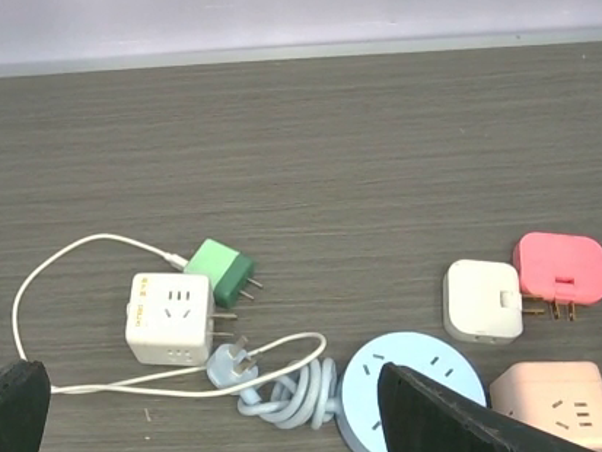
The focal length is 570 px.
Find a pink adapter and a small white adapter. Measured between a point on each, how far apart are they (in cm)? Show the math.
Pink adapter: pixel (563, 267), depth ≈ 44.6 cm
Small white adapter: pixel (171, 306), depth ≈ 40.9 cm
Offset across the image ≈ 30.5 cm
Depth offset = 44.6 - 40.9 = 3.7 cm
Distance = √(offset across the image² + depth offset²) = √(30.5² + 3.7²) = 30.7 cm
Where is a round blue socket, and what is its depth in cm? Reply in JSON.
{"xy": [426, 355], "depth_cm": 41.0}
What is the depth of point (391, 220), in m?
0.494
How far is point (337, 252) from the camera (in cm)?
48.4
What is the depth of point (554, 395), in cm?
36.3
